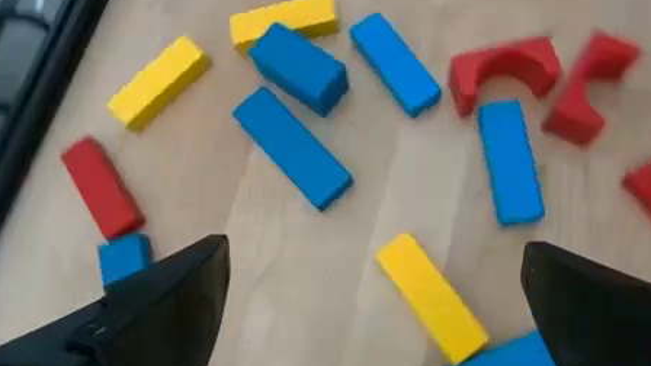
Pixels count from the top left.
Operator: In top-left-origin pixel coordinates, is the y of the blue bar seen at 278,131 minus the y of the small yellow block seen at 307,13 negative or positive?
Robot: positive
Operator: In image coordinates where y increases downward, which object has the smaller y value: the blue bar or the small yellow block seen at 307,13?
Robot: the small yellow block
